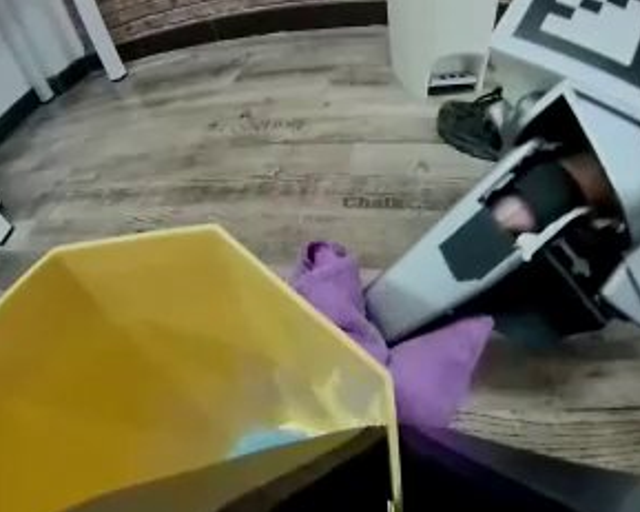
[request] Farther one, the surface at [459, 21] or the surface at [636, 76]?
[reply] The surface at [459, 21].
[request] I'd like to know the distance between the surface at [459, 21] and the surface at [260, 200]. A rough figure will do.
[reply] Roughly 55 centimetres.
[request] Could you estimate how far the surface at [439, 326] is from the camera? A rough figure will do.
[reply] Roughly 13 centimetres.
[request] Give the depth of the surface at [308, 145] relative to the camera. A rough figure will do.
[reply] Roughly 67 centimetres.
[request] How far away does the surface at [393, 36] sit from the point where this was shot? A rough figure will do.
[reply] Roughly 74 centimetres.
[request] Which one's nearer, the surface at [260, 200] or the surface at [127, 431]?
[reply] The surface at [127, 431].
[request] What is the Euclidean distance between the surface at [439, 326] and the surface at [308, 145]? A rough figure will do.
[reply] Roughly 60 centimetres.
